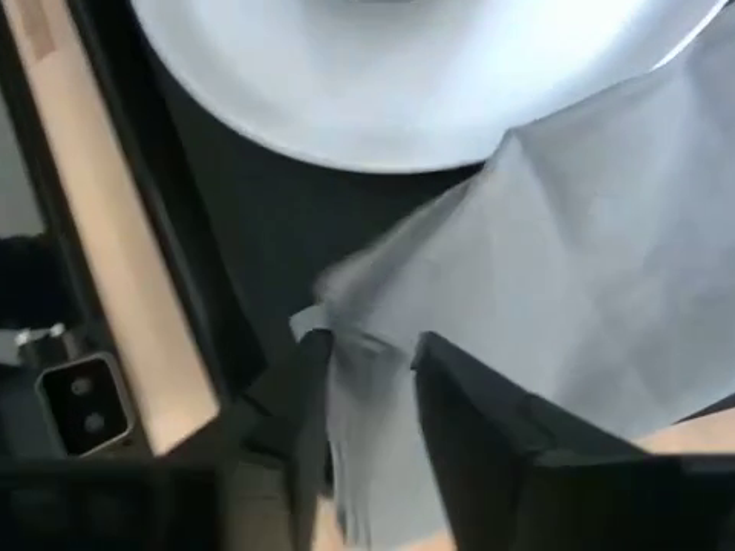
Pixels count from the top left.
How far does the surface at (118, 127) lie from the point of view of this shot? Approximately 217 millimeters
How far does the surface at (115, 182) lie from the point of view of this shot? Approximately 240 millimeters
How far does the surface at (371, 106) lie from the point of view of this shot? Approximately 213 millimeters
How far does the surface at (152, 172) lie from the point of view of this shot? Approximately 217 millimeters
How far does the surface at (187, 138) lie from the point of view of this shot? Approximately 236 millimeters
